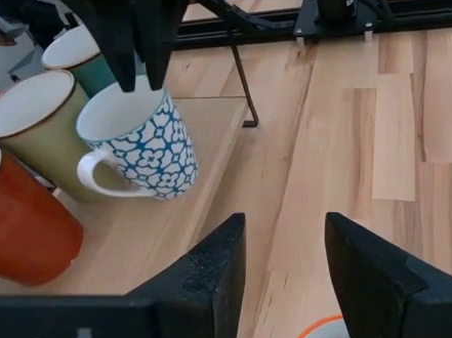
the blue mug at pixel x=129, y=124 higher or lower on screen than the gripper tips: higher
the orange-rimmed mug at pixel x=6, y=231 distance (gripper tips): 26.2 cm
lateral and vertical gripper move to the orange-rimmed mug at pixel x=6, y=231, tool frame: left: 21.1 cm, then down: 8.3 cm
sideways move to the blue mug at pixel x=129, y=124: left: 11.6 cm
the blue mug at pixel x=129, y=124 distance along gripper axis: 16.9 cm
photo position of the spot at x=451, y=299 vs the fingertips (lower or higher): lower
